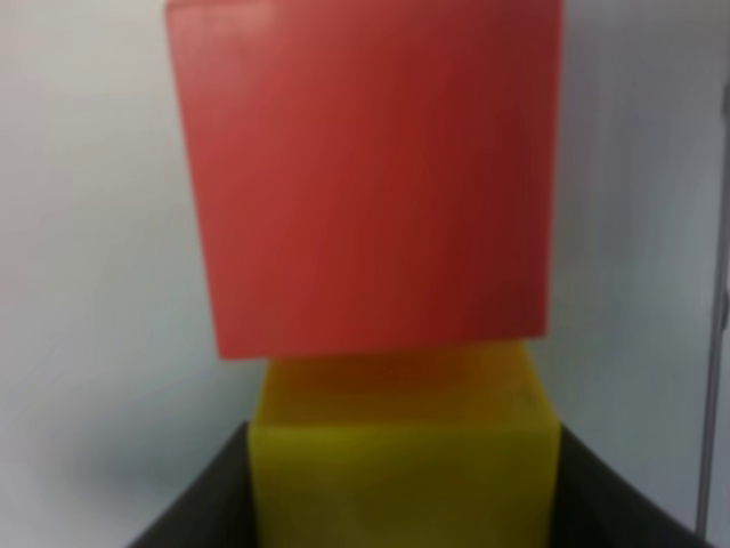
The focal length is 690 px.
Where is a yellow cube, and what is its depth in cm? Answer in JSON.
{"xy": [405, 434], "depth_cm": 9.2}
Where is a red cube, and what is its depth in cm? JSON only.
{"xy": [365, 171], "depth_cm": 8.0}
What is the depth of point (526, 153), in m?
0.080
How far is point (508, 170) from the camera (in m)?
0.080
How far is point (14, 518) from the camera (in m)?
0.135
